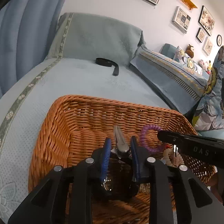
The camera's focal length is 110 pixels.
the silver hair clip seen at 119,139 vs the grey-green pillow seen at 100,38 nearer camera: The silver hair clip
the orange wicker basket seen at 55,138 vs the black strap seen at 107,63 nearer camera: The orange wicker basket
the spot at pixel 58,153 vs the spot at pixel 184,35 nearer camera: The spot at pixel 58,153
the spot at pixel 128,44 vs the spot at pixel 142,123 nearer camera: The spot at pixel 142,123
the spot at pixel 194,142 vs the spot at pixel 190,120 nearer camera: The spot at pixel 194,142
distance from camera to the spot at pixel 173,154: 164 millimetres
